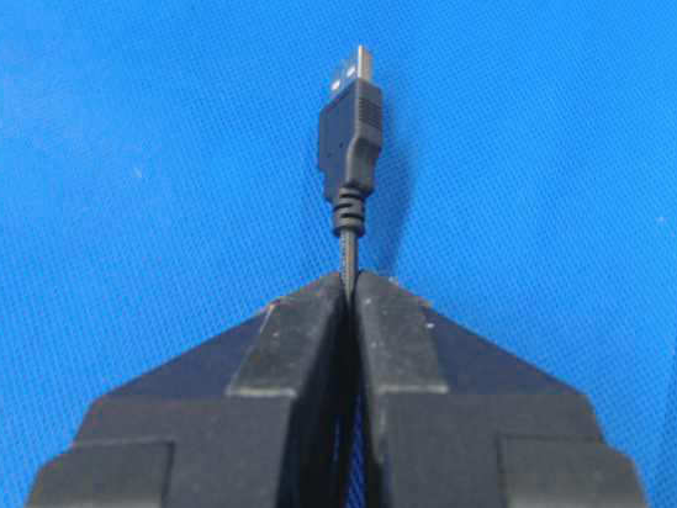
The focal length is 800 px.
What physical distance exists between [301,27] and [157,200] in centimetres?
5.9

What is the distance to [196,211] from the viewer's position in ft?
0.578

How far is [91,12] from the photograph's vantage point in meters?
0.198

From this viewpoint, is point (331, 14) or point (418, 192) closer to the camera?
point (418, 192)

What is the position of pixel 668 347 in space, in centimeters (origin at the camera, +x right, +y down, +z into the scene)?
(6.9, 2.0, 16.6)

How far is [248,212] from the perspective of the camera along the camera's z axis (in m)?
0.177

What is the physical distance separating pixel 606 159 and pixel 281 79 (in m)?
0.078

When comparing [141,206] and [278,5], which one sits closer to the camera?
[141,206]

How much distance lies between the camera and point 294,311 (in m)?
0.124

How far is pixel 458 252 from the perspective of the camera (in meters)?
0.174

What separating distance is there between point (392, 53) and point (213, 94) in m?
0.045

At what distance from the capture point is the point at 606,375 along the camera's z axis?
0.163 meters

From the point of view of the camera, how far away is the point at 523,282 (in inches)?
6.76

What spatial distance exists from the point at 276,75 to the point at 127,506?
0.465ft

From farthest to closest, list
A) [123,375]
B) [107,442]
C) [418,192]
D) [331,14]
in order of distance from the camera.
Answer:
1. [331,14]
2. [418,192]
3. [123,375]
4. [107,442]

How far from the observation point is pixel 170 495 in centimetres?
6.8

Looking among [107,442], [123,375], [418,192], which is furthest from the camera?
[418,192]

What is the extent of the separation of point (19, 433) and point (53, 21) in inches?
3.98

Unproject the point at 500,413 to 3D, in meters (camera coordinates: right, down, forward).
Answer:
(0.016, 0.016, 0.078)

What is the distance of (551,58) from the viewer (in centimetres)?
19.5

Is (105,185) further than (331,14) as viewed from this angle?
No

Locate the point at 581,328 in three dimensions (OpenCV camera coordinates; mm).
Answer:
(51, 16, 168)

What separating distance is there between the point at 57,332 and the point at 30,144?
46 millimetres
